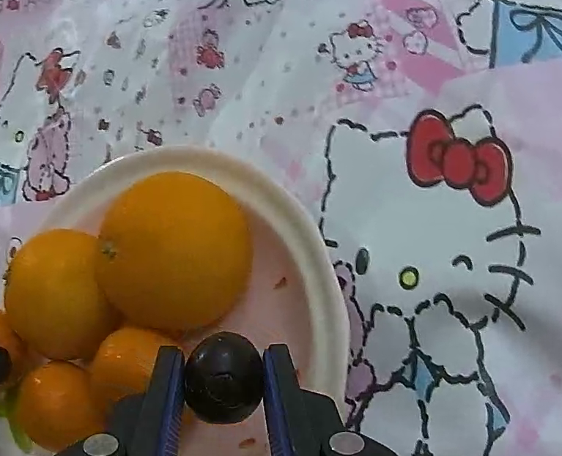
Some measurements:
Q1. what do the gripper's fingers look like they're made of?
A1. they look like they're made of dark plastic or metal.

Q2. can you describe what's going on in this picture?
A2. a gripper is holding a dark round object over a pale plate with several orange fruits on it. the plate sits on a white and pink covering printed with cartoon cats wearing bows.

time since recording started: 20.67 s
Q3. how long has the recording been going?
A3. it's been going for 20.67 seconds.

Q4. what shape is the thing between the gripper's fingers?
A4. it's round, like a small ball.

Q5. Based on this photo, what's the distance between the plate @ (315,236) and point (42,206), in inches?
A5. 7 in

